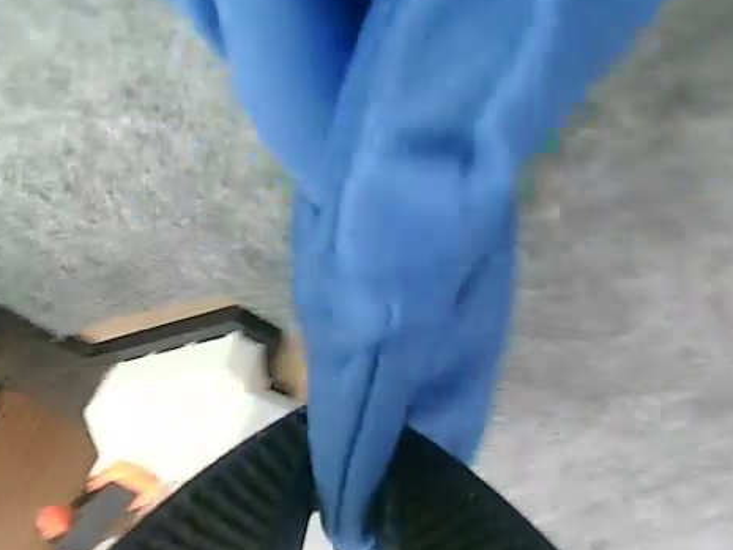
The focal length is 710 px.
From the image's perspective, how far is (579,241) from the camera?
0.155m

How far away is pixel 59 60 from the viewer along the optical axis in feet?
0.497

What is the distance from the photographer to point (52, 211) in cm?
18.4

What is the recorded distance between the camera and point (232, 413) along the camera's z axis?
20.0cm

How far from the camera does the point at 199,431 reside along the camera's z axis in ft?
0.682

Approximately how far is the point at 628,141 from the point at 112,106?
0.107 metres

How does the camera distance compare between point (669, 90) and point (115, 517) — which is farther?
point (115, 517)

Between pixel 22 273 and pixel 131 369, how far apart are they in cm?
4.0

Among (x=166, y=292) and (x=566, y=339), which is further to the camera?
(x=166, y=292)

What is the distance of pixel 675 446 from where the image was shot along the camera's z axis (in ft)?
0.641

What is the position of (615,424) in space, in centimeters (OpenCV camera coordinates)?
(6.9, 4.2, 19.4)

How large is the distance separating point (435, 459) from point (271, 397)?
3.83 inches

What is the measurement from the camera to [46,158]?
6.75 inches

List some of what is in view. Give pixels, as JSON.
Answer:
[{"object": "blue shirt", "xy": [399, 227]}]

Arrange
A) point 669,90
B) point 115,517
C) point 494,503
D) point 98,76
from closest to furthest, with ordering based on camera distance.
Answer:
point 494,503
point 669,90
point 98,76
point 115,517

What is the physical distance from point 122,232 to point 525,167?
0.336 feet

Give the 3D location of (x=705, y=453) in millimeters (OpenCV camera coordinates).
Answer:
(95, 50, 194)

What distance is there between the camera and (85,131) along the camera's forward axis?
6.43 inches
